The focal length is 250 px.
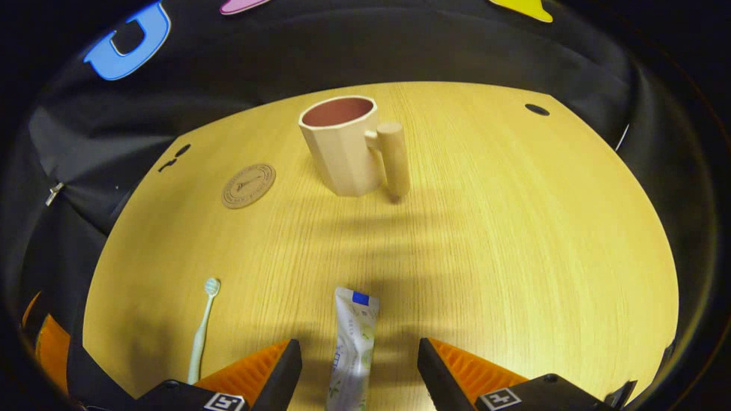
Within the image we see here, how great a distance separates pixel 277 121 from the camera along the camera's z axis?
427mm

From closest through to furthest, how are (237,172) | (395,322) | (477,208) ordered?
(395,322)
(477,208)
(237,172)

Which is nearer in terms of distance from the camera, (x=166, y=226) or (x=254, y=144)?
(x=166, y=226)

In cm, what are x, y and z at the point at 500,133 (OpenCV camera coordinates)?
(18.3, -11.7, 28.0)

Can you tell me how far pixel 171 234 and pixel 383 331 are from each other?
13.02 inches

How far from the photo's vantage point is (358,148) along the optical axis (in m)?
0.20

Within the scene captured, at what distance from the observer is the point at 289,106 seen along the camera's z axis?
1.545 ft

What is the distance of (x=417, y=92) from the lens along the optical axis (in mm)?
405

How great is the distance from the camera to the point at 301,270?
192mm

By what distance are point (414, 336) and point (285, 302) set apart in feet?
0.35

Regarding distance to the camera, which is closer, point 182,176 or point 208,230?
point 208,230

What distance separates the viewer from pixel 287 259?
0.665ft

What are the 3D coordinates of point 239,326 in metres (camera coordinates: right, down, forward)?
(-0.108, 0.114, 0.161)

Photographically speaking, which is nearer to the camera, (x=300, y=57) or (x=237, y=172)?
(x=237, y=172)

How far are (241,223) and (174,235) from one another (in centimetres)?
13.7

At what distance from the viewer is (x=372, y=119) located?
0.615 ft

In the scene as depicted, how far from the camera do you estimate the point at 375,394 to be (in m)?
0.11

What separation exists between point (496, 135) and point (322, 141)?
0.23 metres

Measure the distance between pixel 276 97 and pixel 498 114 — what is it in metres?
0.48

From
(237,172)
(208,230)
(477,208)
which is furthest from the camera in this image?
(237,172)

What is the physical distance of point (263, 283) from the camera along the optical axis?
18.9cm

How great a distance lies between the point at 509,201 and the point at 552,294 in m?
0.11

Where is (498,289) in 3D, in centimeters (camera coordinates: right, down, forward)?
(10.1, 6.7, 15.0)
